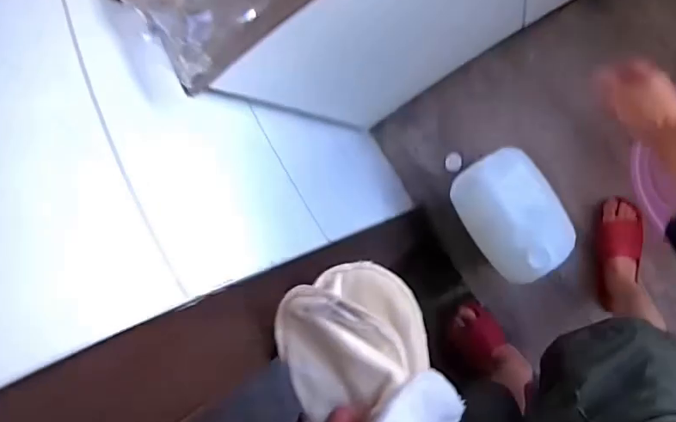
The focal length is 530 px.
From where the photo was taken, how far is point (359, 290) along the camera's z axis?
1.421 ft

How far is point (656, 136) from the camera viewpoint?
1.181ft

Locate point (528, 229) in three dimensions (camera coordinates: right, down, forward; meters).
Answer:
(0.301, 0.030, 0.794)

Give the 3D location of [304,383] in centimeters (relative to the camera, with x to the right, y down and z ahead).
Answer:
(-3.1, 13.2, 39.9)

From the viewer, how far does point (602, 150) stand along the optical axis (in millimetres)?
1015

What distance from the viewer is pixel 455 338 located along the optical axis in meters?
1.103

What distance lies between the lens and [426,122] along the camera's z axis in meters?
1.154

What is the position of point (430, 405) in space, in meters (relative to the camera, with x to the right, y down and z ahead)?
(0.062, 0.142, 0.363)

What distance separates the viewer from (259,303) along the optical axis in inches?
16.64

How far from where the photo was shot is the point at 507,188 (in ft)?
2.653

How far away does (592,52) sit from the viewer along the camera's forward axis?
1.025 meters

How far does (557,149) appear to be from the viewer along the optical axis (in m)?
1.064
